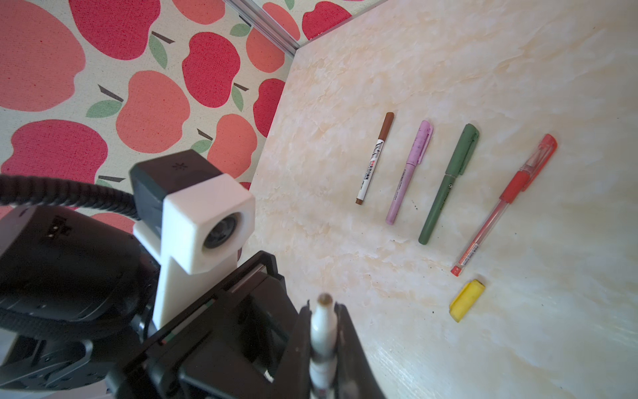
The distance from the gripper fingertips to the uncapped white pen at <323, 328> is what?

2.2 centimeters

